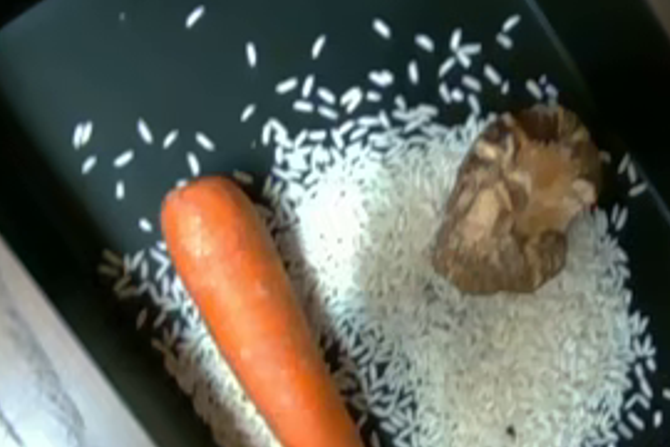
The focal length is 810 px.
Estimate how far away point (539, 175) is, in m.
0.24
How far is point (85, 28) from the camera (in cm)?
24.7
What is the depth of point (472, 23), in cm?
26.1
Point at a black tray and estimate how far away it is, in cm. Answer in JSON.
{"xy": [31, 38], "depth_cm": 24.5}
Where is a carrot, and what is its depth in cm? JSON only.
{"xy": [219, 239], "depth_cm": 22.6}
